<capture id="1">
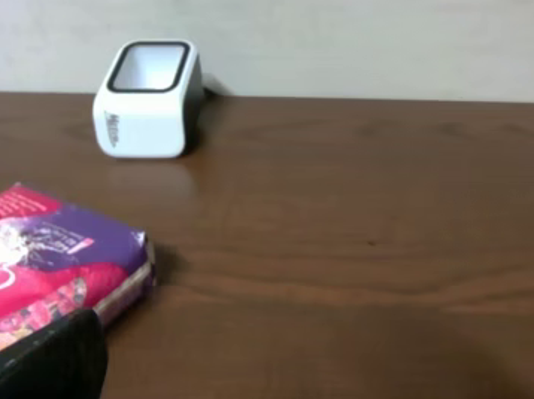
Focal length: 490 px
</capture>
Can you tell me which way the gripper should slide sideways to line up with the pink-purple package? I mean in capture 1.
left

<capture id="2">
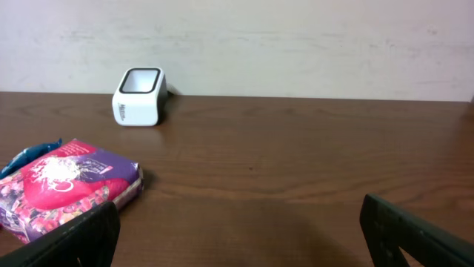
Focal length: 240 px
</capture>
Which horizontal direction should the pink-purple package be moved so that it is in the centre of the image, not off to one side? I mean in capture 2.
right

